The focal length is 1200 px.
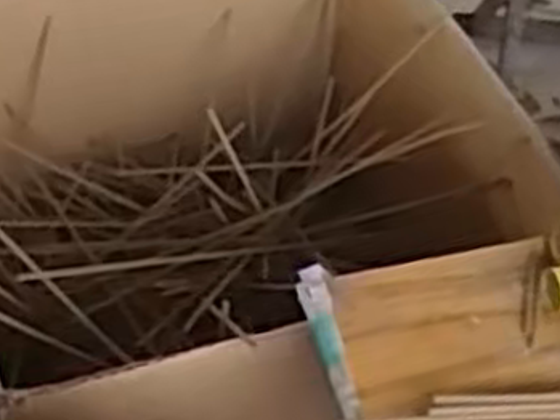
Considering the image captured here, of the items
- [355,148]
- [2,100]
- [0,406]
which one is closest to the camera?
[0,406]

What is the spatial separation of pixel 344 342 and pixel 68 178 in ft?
1.323

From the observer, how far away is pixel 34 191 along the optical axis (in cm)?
91.8

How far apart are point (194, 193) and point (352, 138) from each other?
0.396 feet

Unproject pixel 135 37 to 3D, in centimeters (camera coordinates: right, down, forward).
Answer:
(-11.4, -13.6, 94.6)

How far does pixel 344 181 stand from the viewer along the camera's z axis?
80.4cm

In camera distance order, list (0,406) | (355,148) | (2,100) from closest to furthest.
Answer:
(0,406), (355,148), (2,100)

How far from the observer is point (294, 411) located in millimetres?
645

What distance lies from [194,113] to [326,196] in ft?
0.748

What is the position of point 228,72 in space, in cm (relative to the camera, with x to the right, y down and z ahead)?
(-4.2, -11.2, 98.1)

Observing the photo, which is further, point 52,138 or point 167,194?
point 52,138

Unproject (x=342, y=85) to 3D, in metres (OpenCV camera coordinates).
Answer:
(0.051, -0.102, 0.981)

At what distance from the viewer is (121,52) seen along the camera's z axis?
0.949 metres

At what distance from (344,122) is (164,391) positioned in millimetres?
305

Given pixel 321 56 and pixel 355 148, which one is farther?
pixel 321 56

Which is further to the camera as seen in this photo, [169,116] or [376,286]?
[169,116]

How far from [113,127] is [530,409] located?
0.541 m

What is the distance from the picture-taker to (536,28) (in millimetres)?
1480

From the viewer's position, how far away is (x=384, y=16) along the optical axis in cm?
94.4

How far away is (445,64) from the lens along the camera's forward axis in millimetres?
799

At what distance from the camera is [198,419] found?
626mm

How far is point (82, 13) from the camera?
2.983 ft

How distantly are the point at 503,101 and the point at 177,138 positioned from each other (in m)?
0.338
